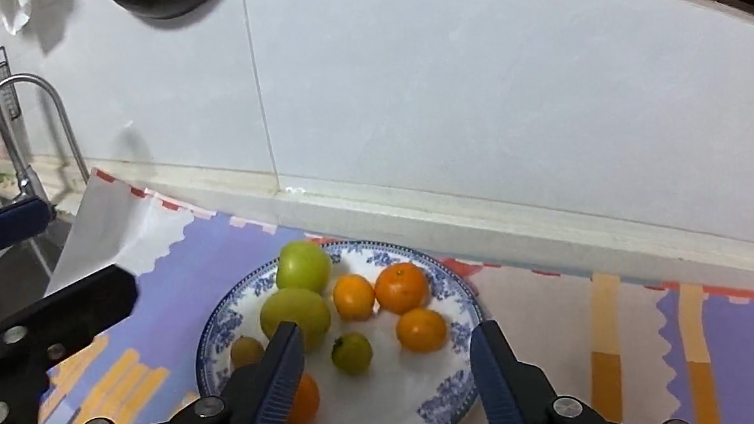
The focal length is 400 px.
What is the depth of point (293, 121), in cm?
35.1
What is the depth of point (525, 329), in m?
0.29
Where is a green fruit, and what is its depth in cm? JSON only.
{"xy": [303, 266], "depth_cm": 30.6}
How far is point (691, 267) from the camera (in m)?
0.28
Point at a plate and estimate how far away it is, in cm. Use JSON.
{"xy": [379, 418], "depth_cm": 23.6}
